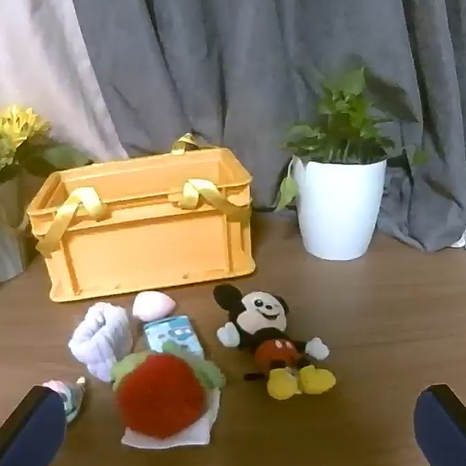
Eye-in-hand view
[request] Grasp planning: width of the white pot at pixel <338, 197>? No need to be exact.
[reply] roughly 0.12 m
[request] Depth check: which is nearer the camera, the yellow bin or the red plush?
[reply] the red plush
[request] how far is the yellow bin at pixel <157, 222> from the white pot at pixel <338, 197> in real life
No need to be exact.
[reply] roughly 0.24 m
